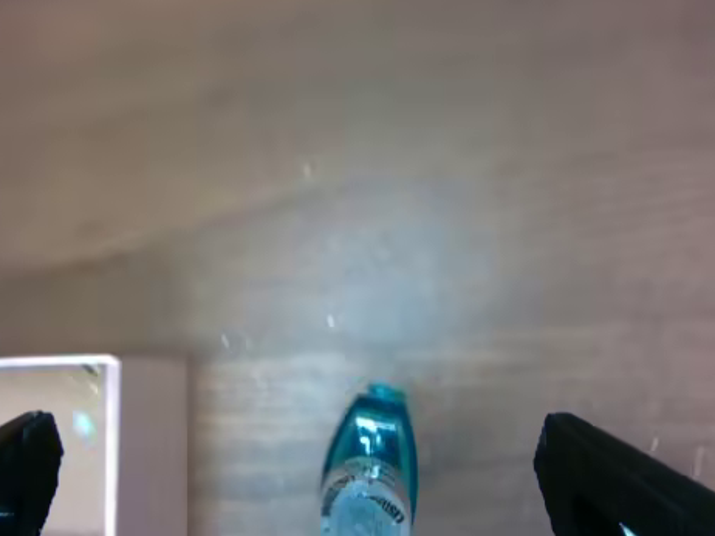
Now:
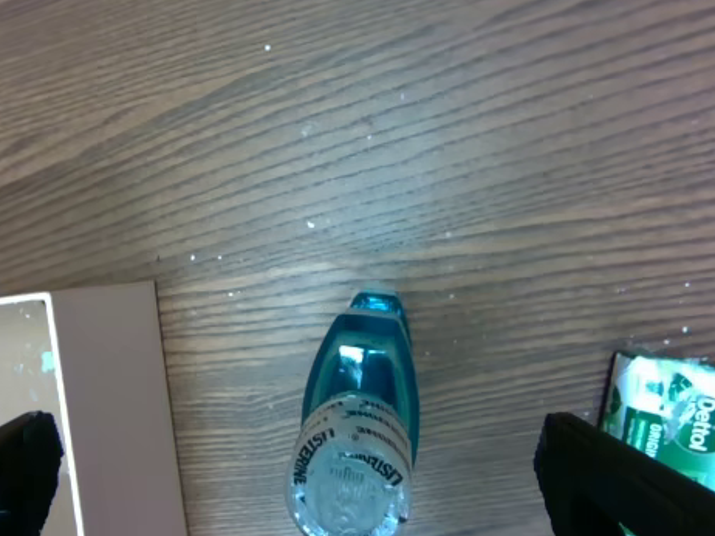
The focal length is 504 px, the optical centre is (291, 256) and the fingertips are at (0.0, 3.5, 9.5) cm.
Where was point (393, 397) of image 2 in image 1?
[398, 464]
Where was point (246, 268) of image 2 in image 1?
[272, 356]
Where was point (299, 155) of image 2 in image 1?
[327, 262]
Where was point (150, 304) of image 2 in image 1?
[182, 380]
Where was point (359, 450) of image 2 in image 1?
[373, 492]
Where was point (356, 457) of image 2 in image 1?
[370, 498]
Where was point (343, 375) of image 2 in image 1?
[358, 443]
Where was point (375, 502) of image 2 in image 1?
[382, 534]
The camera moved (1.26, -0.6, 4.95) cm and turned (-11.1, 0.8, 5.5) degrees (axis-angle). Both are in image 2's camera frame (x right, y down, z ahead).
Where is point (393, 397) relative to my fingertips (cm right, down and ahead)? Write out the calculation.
In image 1: (398, 464)
Lens distortion: small
Without the rotation = (398, 464) rotated by (11.1, -0.8, -5.5) degrees = (399, 347)
Parallax in y = 347 - 397 = -50 px
Pixels from centre = 347 - 256 = 91 px
Depth = (focal length · move down - pixels from centre · move ahead) / parallax = (504 · (-0.6) - 91 · 4.95) / (-50) = (-302.4 - 450.45) / (-50) = -752.85 / (-50) = 15.1 cm
Right of the camera = (x - centre x) · depth / focal length = (393 - 291) · 15.1 / 504 = 3.1 cm
Down from the camera = (y - centre y) · depth / focal length = (397 - 256) · 15.1 / 504 = 4.2 cm
Offset = (right, down, depth) - fingertips = (3.1, 4.2, 15.1) - (0.0, 3.5, 9.5) = (3.1, 0.7, 5.6) cm
Would closing now pinch that exact spot? no
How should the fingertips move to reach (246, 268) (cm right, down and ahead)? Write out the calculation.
In image 1: (272, 356)
Lens distortion: small
Without the rotation = (272, 356) rotated by (11.1, -0.8, -5.5) degrees = (270, 259)
Parallax in x = 270 - 246 = 24 px
Pixels from centre = 270 - 291 = -21 px
Depth = (focal length · move right - pixels from centre · move ahead) / parallax = (504 · 1.26 - (-21) · 4.95) / 24 = (635.04 - (-103.95)) / 24 = 738.99 / 24 = 30.8 cm
Right of the camera = (x - centre x) · depth / focal length = (246 - 291) · 30.8 / 504 = -2.8 cm
Down from the camera = (y - centre y) · depth / focal length = (268 - 256) · 30.8 / 504 = 0.7 cm
Offset = (right, down, depth) - fingertips = (-2.8, 0.7, 30.8) - (0.0, 3.5, 9.5) = (-2.8, -2.8, 21.3) cm
Would closing now pinch that exact spot? no
